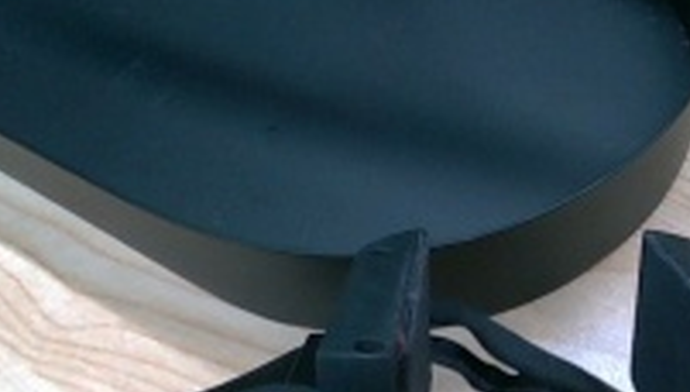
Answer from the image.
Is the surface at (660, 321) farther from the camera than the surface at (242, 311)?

no

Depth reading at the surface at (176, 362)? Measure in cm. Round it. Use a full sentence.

The camera is separated from the surface at (176, 362) by 16 centimetres.

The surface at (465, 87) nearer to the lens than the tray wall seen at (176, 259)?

no

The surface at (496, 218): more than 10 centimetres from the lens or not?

yes

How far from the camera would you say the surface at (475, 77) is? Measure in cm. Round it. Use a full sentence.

From where the picture was taken, the surface at (475, 77) is about 19 centimetres away.

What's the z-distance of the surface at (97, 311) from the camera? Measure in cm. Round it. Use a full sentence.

The estimated depth of the surface at (97, 311) from the camera is 17 centimetres.

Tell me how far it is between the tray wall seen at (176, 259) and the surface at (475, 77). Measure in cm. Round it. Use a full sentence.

The tray wall seen at (176, 259) and the surface at (475, 77) sit about 9 centimetres from each other.

